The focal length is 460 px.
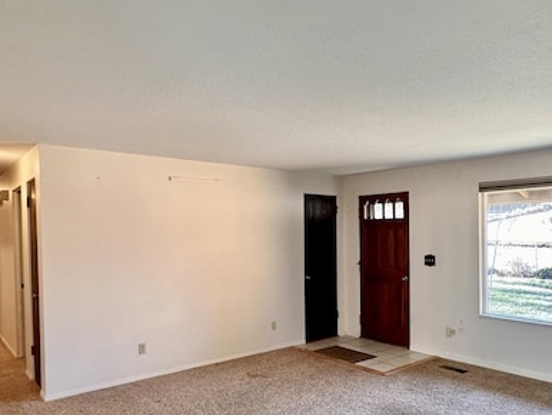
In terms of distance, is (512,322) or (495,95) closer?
(495,95)

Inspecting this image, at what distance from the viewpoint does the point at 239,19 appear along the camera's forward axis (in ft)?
6.35

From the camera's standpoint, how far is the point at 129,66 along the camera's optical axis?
253 centimetres

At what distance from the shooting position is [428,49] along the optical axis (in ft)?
6.98

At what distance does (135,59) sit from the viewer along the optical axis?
2.42 m

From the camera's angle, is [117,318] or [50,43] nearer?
[50,43]

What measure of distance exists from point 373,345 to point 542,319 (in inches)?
91.8

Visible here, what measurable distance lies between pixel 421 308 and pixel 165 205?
3388 millimetres

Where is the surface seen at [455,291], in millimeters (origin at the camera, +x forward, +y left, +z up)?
(5344, -2193, -1024)

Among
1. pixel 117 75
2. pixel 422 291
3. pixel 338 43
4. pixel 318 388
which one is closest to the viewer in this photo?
pixel 338 43

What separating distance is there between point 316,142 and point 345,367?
2638mm

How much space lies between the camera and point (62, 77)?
9.05ft

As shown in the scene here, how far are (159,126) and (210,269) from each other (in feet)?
7.55

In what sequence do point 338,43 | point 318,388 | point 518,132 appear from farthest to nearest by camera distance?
point 318,388 → point 518,132 → point 338,43

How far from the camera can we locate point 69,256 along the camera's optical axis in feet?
15.9

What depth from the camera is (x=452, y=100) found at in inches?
115

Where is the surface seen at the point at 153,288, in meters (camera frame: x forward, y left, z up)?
(5.30, 1.30, -0.90)

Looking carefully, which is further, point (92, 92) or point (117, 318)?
point (117, 318)

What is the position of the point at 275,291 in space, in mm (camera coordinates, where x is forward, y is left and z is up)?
(6270, -15, -1140)

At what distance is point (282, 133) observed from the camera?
403 centimetres

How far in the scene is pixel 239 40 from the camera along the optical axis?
2138 mm

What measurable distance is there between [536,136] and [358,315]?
3786 millimetres

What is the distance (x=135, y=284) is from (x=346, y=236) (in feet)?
10.2
